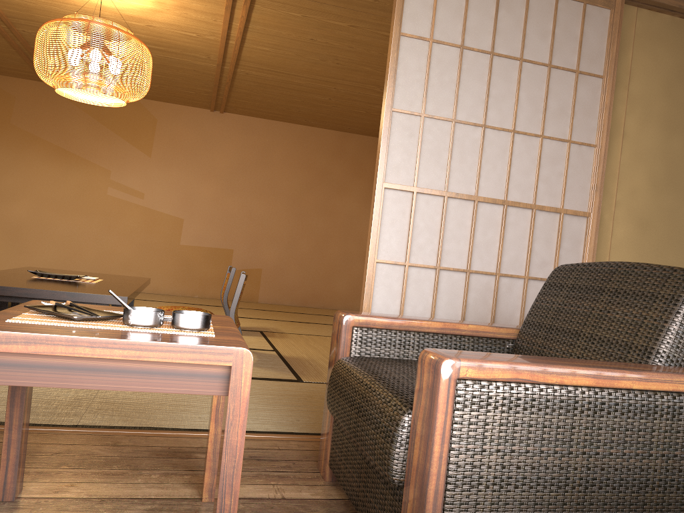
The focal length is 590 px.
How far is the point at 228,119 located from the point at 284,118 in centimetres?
75

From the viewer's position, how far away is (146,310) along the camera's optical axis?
4.31 ft

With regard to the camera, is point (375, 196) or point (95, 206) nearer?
point (375, 196)

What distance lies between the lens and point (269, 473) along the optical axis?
1861mm

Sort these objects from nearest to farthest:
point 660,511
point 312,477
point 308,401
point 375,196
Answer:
point 660,511
point 312,477
point 375,196
point 308,401

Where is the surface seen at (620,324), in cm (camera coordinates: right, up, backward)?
(73, -15, -154)

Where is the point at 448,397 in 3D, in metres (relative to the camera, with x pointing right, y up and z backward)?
(0.20, -0.24, -1.11)

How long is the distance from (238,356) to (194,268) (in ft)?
22.9

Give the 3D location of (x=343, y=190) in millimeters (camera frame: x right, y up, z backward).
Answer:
(14, 1095, -8351)

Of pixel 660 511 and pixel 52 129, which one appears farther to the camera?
pixel 52 129

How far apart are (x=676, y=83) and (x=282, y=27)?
308 cm

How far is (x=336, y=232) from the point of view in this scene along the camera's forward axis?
835 cm

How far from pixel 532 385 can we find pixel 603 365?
8.0 inches

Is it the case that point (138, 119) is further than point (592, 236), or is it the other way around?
point (138, 119)

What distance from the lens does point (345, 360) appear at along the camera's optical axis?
176 cm

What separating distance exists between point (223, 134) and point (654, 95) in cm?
614

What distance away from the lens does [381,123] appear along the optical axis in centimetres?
229

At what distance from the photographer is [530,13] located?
3696 millimetres

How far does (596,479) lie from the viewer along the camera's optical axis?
3.94ft

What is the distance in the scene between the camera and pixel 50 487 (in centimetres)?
158

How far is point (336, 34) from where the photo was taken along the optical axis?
477 cm

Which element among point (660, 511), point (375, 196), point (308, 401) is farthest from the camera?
point (308, 401)

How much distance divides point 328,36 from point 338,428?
3.87 metres
